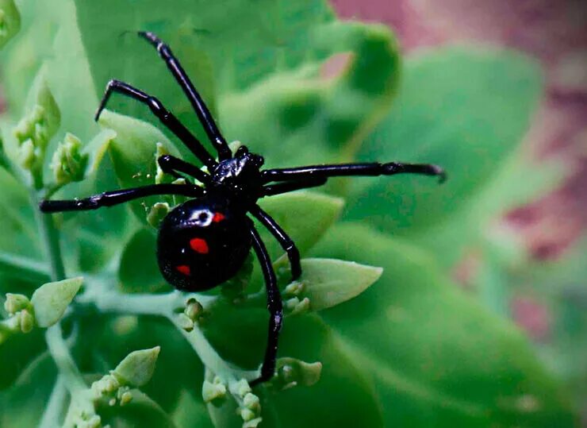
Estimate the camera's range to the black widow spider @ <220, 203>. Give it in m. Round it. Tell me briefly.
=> I'd say 0.09 metres.
